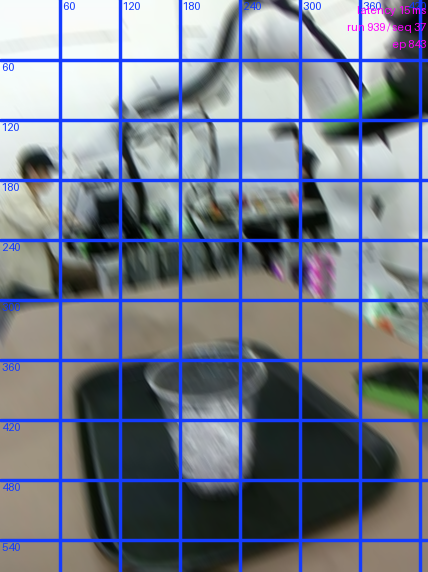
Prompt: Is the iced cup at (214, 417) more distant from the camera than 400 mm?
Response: No.

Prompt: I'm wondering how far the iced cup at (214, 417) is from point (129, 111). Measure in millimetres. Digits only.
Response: 646

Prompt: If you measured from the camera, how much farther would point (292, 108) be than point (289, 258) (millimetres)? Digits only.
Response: 1466

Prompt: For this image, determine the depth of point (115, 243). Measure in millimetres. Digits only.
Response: 638

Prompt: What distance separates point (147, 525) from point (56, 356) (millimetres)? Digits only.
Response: 381

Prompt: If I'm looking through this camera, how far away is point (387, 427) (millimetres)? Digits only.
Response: 410

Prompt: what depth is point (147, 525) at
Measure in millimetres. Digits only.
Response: 304

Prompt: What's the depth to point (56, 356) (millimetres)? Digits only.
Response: 625

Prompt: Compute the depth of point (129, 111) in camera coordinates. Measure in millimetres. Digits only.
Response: 763

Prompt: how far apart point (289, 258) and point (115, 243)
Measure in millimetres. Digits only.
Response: 2352

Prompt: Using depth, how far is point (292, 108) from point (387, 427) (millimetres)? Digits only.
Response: 4523

